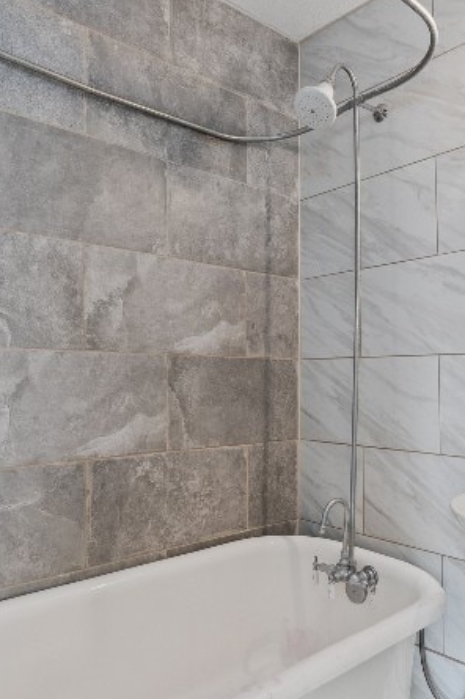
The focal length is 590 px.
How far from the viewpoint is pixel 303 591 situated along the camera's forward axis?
1886 mm

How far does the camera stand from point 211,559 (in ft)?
5.92

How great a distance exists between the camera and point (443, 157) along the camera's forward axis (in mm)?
1835

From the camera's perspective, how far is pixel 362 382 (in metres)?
2.04

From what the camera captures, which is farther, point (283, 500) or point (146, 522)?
point (283, 500)

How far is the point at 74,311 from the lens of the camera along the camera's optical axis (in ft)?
5.54

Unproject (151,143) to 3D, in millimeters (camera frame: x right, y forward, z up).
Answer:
(-254, 1889, 647)

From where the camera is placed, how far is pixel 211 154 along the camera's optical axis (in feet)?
6.73

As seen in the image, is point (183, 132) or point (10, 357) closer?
point (10, 357)

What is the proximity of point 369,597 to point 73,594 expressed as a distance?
859 millimetres

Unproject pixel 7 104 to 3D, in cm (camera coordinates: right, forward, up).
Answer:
(-59, 159, 64)

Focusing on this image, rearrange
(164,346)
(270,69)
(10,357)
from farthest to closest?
(270,69)
(164,346)
(10,357)

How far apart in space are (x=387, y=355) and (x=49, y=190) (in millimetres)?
1167

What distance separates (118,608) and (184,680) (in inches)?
12.6

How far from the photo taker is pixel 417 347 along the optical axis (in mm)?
1878

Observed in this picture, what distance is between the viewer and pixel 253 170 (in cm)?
218

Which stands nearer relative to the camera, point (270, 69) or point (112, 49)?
point (112, 49)

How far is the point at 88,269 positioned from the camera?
1.72 meters

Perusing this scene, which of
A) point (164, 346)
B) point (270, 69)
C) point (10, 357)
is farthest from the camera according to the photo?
point (270, 69)

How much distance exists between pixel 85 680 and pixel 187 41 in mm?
1973

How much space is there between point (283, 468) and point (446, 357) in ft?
2.50

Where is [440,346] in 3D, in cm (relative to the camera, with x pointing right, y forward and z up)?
(65, 181, 1)

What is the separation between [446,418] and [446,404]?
1.7 inches
